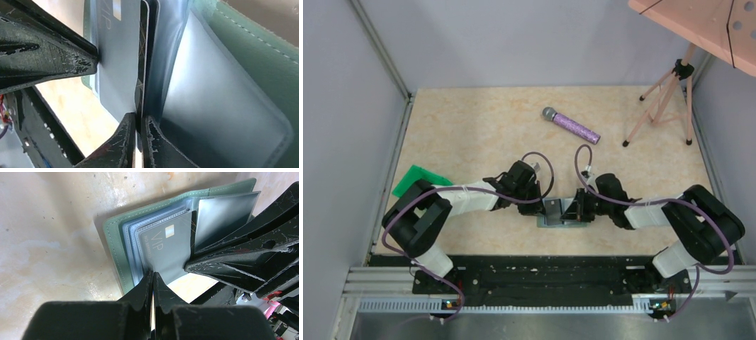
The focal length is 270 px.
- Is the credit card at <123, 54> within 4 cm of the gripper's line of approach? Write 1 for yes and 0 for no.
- 1
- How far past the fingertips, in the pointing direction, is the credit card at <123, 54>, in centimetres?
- ~2.3 cm
